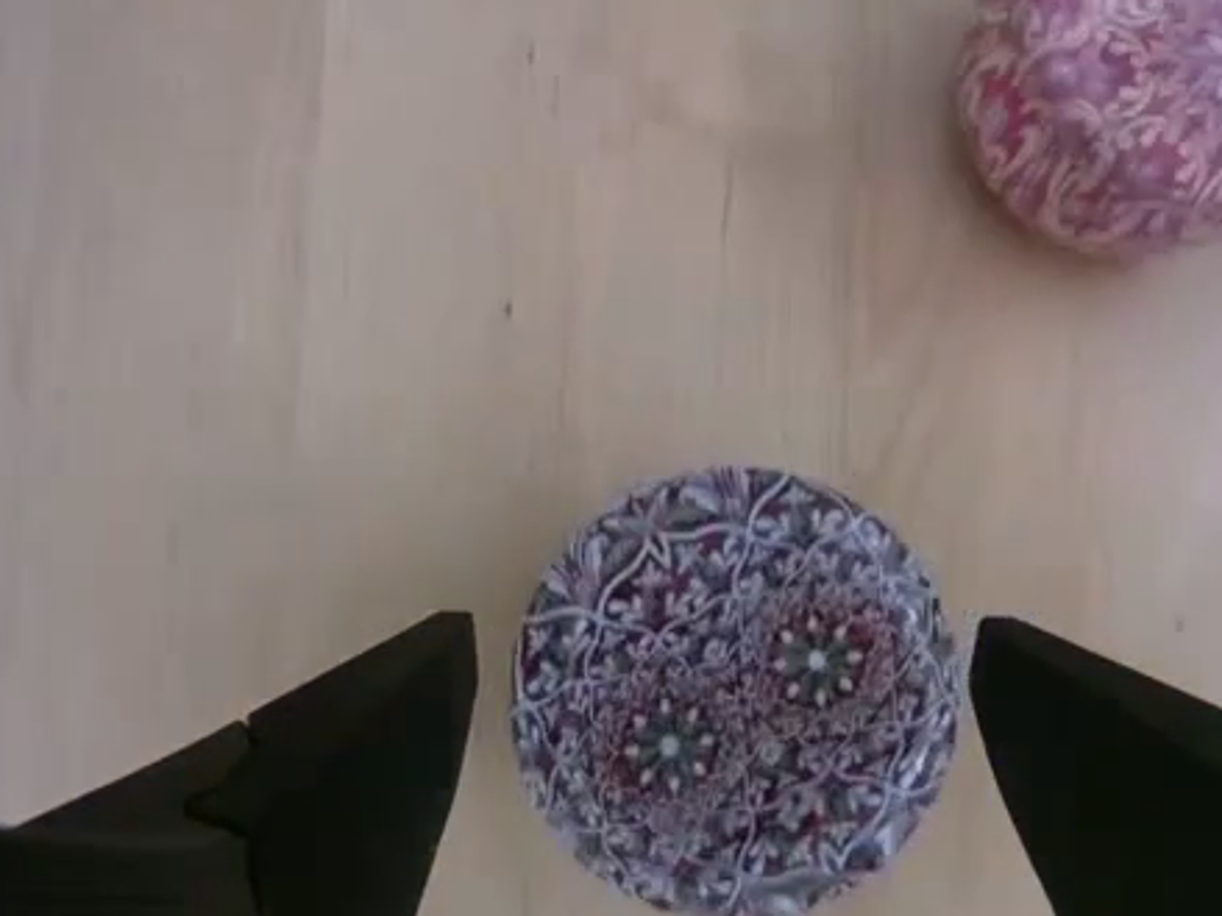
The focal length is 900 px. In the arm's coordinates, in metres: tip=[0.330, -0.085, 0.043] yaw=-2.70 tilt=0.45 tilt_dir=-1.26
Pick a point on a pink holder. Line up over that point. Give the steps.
Pink holder: at (1170, 107)
Spot straight below the gripper: (720, 653)
Gap right in the image ≈ 0.066 m
Gap up in the image ≈ 0.076 m
Image right, in the arm's axes = (cos(yaw), sin(yaw)) = (cos(-2.70), sin(-2.70)) = (-0.904, -0.427)
Image up, in the arm's axes = (-sin(yaw), cos(yaw)) = (0.427, -0.904)
Move = gap right × image right + gap up × image up = 0.066 × (-0.904, -0.427) + 0.076 × (0.427, -0.904) = (-0.027, -0.097) m
New position = tip + move = (0.330, -0.085) + (-0.027, -0.097) = (0.303, -0.182) m
Length of the move = √((-0.027)² + (-0.097)²) = 0.101 m
Lined up already (within 0.02 m)? 0.101 ≥ 0.02, so no
